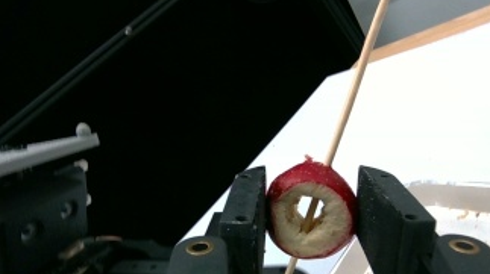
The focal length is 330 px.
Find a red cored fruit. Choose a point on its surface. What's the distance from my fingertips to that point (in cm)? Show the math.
Where the fingertips would meet: pixel (310, 199), depth ≈ 11.2 cm
Red cored fruit: pixel (310, 179), depth ≈ 8.5 cm
Ahead = object depth − fingertip depth = 8.5 − 11.2 = -2.7 cm
Right of the fingertips ≈ -0.2 cm
Down from the fingertips ≈ -0.7 cm
Straight-line distance = √(ahead² + right² + down²) = √((-2.7)² + (-0.2)² + (-0.7)²) = 2.8 cm
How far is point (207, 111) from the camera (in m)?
1.426
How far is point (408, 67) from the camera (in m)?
0.411
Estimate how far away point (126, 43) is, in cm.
122.3
